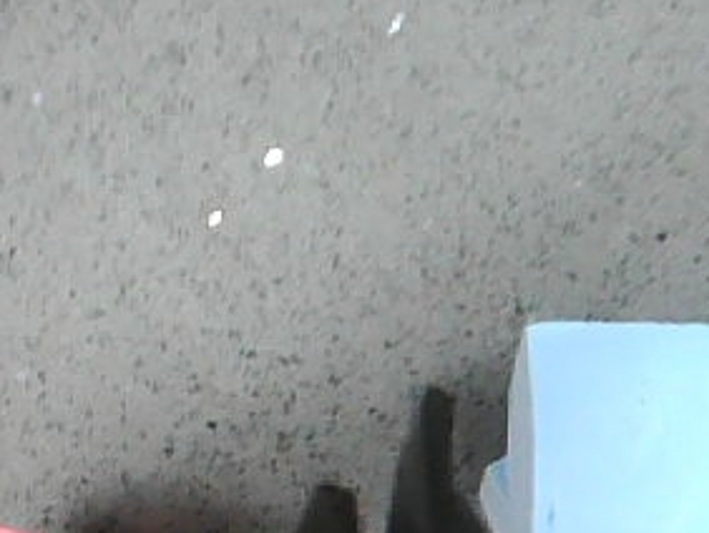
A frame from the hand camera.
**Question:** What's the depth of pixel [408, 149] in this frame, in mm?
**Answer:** 354 mm

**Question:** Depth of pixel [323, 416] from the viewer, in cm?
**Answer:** 33.2 cm

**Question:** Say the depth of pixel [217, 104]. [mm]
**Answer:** 363 mm

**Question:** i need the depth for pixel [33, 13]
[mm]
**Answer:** 376 mm

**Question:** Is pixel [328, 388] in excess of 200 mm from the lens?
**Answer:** Yes

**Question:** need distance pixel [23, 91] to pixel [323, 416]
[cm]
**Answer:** 13.2 cm

